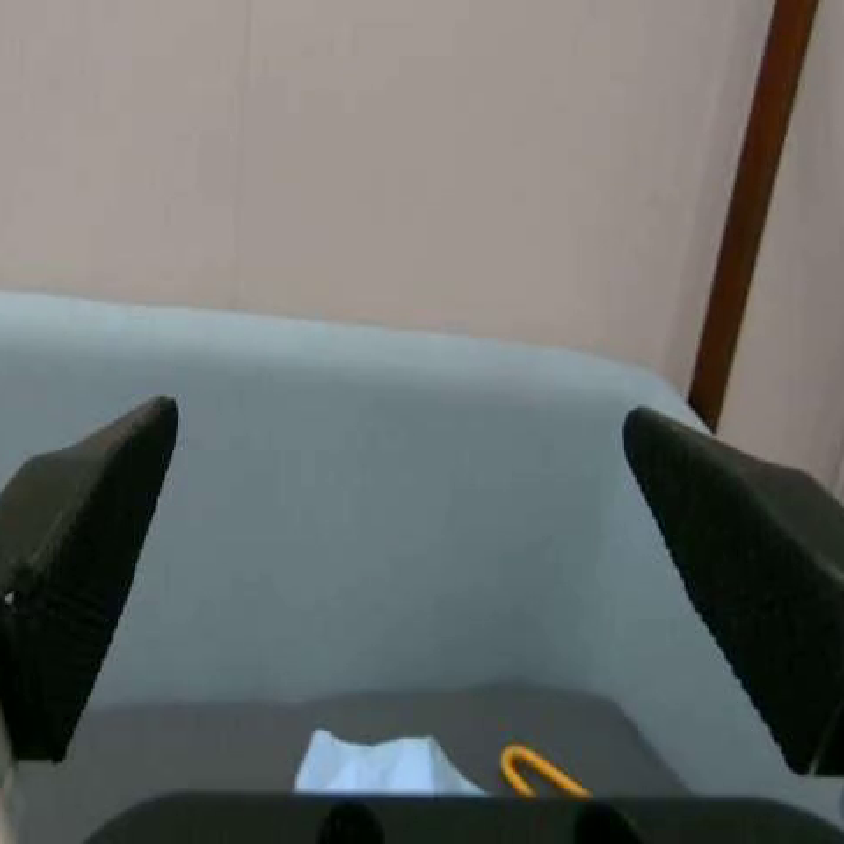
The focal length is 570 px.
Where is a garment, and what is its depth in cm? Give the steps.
Position in the image: (382, 765)
Endpoints: (301, 761), (454, 763)
Size in the image = sqrt((454 - 301)^2 + (763 - 761)^2) = 153 px
True size: about 16.4 cm
Depth = focal length * true size / size in the image = 570 * 16.4 / 153 = 61.1 cm
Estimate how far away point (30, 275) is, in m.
0.735
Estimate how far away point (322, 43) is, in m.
0.755
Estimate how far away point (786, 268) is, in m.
1.026
